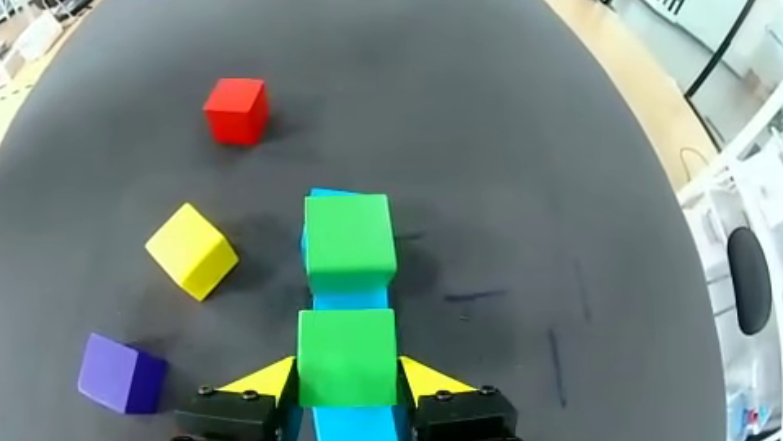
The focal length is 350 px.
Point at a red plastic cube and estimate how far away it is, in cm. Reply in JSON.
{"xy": [235, 108], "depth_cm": 17.9}
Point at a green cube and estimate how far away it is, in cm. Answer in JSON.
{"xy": [346, 347], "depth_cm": 9.6}
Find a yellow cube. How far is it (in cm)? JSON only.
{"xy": [188, 247], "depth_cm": 14.0}
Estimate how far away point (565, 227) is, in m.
0.197
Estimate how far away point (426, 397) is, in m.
0.079
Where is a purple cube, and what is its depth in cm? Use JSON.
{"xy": [123, 378], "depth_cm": 11.1}
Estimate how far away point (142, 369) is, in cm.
12.1
